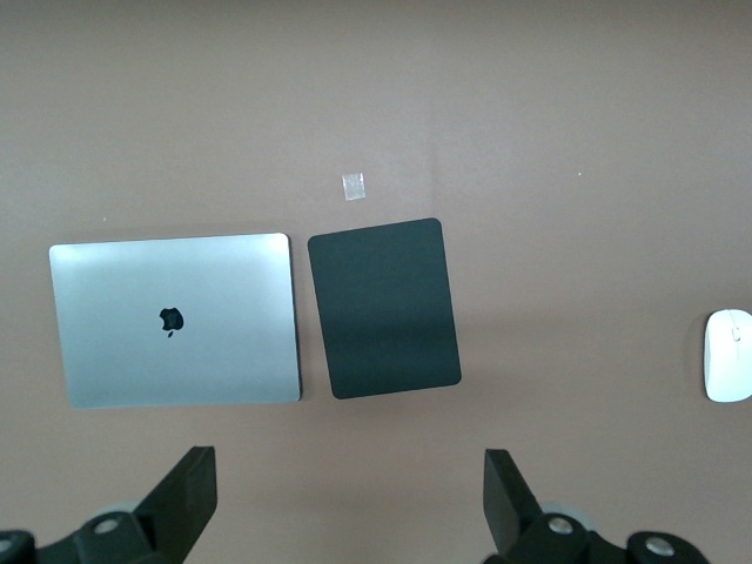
How far are the gripper fingertips from the small tape scrap? Answer: roughly 42.3 centimeters
